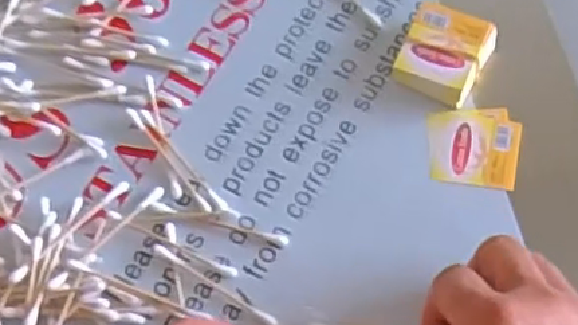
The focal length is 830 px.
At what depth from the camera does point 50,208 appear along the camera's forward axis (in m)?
0.45

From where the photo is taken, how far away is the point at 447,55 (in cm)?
43.0

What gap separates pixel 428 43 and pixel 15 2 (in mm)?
237

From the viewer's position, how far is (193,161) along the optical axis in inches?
17.74

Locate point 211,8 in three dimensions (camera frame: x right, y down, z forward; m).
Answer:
(-0.042, -0.086, 0.490)

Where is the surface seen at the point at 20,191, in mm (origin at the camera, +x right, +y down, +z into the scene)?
(-137, 16, 461)

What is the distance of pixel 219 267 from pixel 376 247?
0.260 ft

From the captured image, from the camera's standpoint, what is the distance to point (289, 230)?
0.43 m

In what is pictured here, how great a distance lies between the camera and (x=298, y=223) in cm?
42.9

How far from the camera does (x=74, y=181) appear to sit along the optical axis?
1.497 feet

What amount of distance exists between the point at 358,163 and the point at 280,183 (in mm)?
42

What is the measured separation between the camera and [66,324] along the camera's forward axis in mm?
418

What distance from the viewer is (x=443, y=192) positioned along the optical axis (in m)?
0.42

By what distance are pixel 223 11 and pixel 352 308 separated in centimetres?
18.8

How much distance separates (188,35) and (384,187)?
0.14 m

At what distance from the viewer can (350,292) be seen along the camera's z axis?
1.353ft

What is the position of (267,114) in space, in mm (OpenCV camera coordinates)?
(-11, -25, 457)

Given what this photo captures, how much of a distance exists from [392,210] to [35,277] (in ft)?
0.57
